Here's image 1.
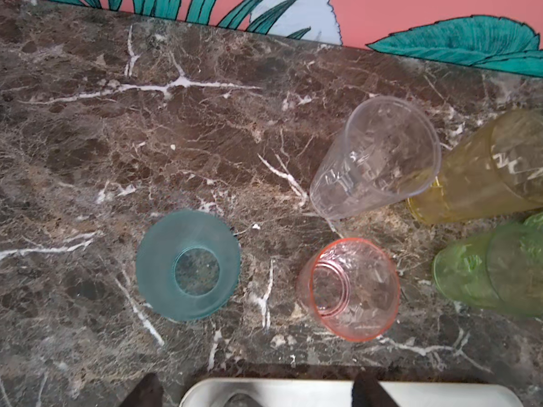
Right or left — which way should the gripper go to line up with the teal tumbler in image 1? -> left
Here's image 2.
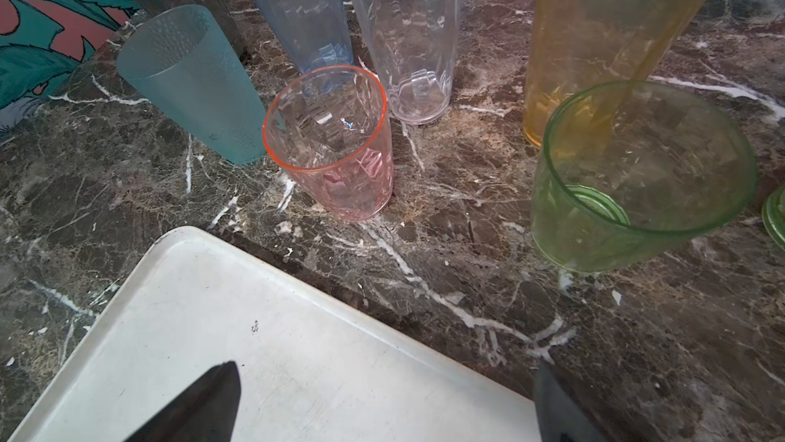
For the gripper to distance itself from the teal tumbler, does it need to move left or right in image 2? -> right
